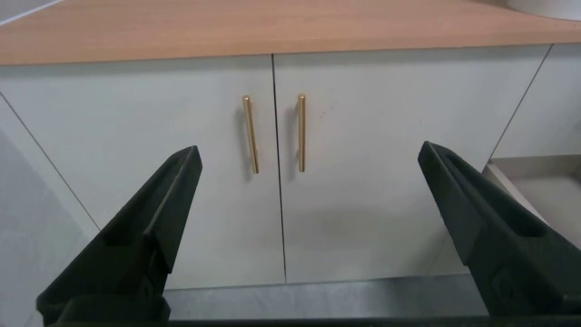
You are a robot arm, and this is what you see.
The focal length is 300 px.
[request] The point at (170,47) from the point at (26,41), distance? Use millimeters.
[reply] 172 mm.
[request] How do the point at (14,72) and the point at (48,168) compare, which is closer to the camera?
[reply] The point at (14,72).
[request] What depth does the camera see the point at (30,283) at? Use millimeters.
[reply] 487 mm.
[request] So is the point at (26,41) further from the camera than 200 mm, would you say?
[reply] Yes.
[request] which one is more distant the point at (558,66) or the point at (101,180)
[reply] The point at (101,180).
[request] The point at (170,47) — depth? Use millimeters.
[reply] 343 mm.
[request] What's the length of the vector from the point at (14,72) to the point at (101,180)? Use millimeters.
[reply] 187 mm.
